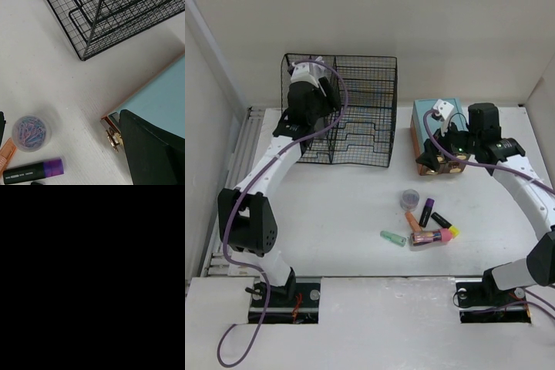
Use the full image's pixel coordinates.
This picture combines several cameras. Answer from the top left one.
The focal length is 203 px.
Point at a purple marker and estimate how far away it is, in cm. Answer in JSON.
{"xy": [34, 171], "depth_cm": 34.5}
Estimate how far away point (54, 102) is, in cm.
38.4
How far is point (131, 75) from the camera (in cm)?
39.0
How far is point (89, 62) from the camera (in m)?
0.398
